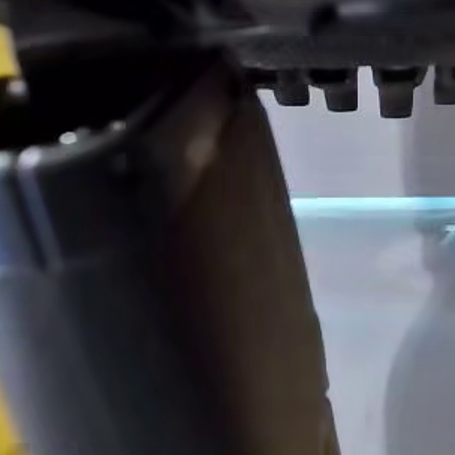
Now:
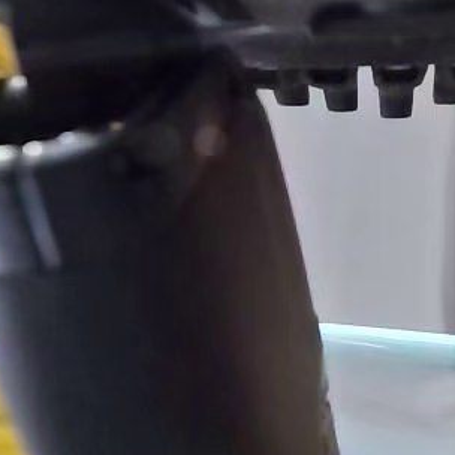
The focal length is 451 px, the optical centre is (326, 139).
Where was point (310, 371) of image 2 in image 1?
on the gripper
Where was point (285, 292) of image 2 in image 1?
on the gripper
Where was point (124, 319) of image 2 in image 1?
on the gripper
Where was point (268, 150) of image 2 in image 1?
on the gripper
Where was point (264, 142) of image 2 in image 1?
on the gripper
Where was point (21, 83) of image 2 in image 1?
on the gripper
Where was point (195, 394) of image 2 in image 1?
on the gripper
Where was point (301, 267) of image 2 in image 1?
on the gripper
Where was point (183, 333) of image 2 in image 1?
on the gripper
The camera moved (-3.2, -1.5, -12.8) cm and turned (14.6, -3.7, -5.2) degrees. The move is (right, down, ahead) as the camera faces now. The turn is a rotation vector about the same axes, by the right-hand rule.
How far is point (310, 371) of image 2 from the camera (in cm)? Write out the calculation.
Match in image 1: it moves with the camera, so can't triangulate
Depth by eye: about 7.7 cm
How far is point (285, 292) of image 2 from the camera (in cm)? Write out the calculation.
Match in image 1: it moves with the camera, so can't triangulate
Depth by eye: about 7.2 cm
